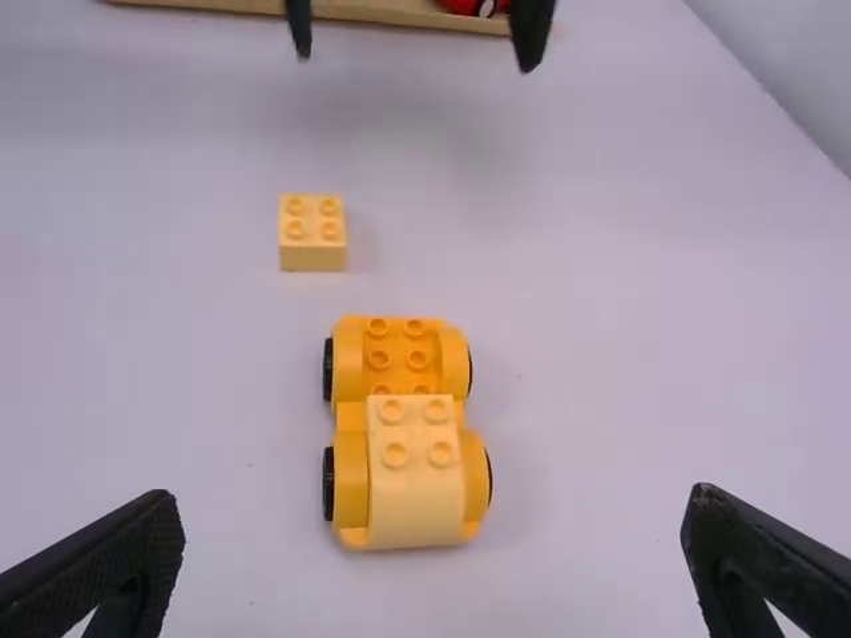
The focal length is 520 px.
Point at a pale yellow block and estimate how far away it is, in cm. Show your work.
Pixel: (412, 428)
Edges: (416, 395), (416, 545)
Span in the image = 545 - 395 = 150 px
Physical span: about 5.1 cm
Distance from the camera = focal length * physical span / span in the image = 520 * 5.1 / 150 = 17.7 cm
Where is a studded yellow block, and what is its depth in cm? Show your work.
Pixel: (311, 219)
Edges: (312, 196), (312, 270)
Span in the image = 270 - 196 = 74 px
Physical span: about 3.8 cm
Distance from the camera = focal length * physical span / span in the image = 520 * 3.8 / 74 = 26.7 cm
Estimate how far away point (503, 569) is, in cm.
19.9
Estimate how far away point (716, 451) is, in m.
0.247
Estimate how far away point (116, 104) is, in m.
0.305
